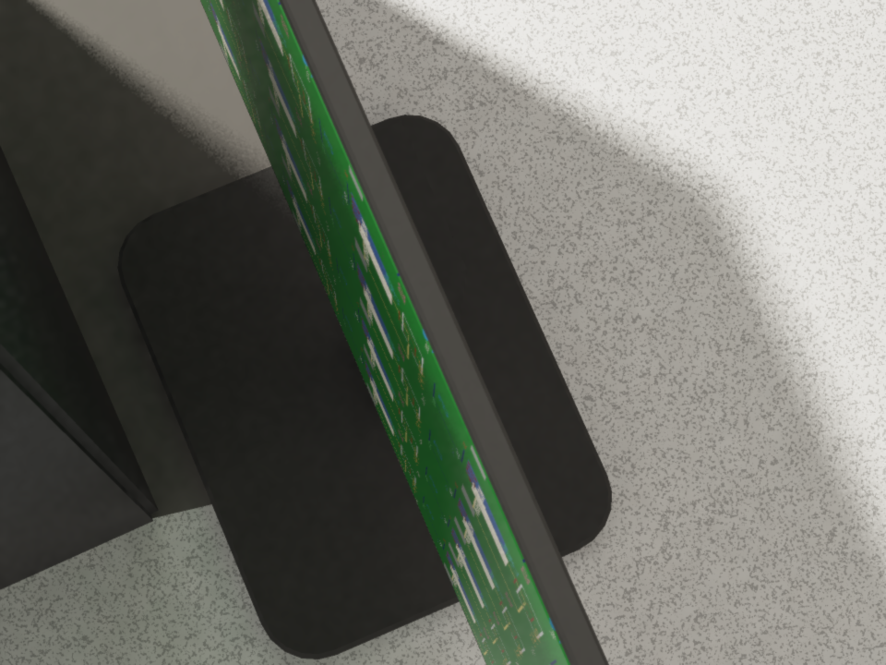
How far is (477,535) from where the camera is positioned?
0.62m

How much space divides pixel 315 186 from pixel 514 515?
0.20 meters

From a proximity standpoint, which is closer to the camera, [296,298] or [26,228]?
[26,228]

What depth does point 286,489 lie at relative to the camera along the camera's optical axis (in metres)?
0.94

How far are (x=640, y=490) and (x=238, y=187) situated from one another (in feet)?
0.77

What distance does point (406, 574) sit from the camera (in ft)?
3.05

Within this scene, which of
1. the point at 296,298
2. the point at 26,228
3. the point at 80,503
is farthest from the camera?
the point at 296,298

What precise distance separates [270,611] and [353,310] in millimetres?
224

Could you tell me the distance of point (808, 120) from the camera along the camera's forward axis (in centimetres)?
98.7

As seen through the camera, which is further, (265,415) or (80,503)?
(265,415)

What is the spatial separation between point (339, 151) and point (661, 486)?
1.429ft

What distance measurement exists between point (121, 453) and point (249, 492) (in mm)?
90

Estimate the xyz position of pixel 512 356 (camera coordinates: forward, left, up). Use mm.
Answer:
(950, -32, -11)

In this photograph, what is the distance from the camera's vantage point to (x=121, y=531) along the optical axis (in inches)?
36.59

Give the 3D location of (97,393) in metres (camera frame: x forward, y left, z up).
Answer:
(0.878, 0.146, -0.026)

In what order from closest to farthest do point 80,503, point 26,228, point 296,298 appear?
point 80,503 < point 26,228 < point 296,298

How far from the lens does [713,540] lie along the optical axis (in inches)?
37.21

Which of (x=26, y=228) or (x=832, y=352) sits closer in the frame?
(x=26, y=228)

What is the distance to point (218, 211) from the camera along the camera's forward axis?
0.96m

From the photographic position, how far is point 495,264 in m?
0.96

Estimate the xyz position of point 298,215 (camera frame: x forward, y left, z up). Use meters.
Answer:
(0.838, 0.058, 0.047)

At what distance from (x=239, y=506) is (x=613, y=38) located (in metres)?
0.29

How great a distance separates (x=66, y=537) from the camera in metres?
0.88
